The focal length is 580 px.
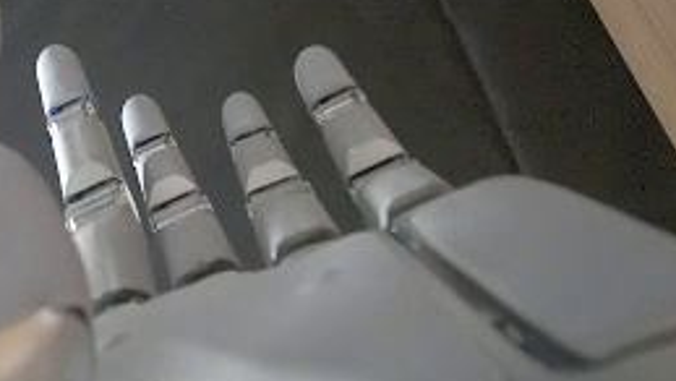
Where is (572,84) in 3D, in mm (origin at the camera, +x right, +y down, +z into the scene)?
(165, -77, 524)

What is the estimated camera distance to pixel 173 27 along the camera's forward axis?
2.059 ft

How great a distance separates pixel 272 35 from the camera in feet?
1.938

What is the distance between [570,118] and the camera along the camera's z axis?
0.516m

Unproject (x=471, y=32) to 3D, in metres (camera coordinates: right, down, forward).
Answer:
(0.103, -0.124, 0.551)

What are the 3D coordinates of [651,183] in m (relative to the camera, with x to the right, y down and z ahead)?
(0.198, -0.008, 0.497)

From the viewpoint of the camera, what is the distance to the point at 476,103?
1.732 ft

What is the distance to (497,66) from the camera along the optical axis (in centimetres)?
53.7

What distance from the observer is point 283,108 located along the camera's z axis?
21.91 inches

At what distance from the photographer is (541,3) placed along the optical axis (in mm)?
549

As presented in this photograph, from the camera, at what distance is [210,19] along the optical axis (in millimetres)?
620

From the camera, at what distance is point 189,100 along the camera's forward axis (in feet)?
1.912
